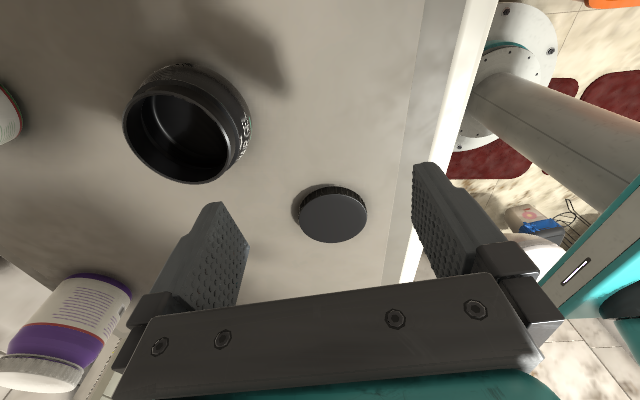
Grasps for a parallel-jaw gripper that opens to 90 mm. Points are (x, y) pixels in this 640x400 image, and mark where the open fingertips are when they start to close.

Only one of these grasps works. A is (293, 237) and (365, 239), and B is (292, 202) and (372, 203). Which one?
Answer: B

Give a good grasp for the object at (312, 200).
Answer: [[291, 217], [373, 209]]

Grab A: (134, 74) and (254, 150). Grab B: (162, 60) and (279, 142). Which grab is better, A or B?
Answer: A

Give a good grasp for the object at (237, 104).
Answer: [[149, 69], [247, 154]]

